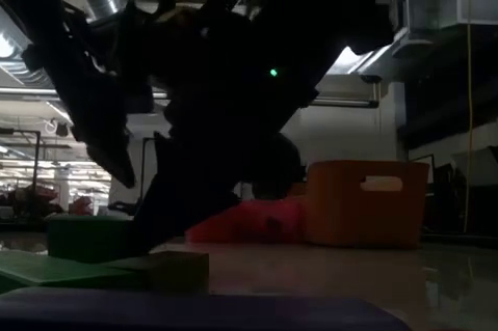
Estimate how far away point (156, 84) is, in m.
0.225
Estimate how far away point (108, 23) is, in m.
0.457
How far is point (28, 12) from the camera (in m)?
0.410
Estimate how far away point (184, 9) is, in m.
0.166
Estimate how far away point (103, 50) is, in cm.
43.5
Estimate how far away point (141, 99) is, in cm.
43.6
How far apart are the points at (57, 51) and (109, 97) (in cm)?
8.8
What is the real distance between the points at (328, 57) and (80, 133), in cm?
27.8
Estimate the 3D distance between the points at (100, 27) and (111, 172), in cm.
19.2
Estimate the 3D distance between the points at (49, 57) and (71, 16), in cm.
5.8
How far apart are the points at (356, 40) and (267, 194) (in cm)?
16.4
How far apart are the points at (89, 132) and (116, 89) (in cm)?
6.4
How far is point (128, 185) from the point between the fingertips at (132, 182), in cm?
1.5
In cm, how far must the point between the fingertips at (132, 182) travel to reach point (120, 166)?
2.9
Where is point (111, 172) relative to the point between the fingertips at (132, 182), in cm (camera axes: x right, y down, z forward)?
-3.0, -1.2, 1.5
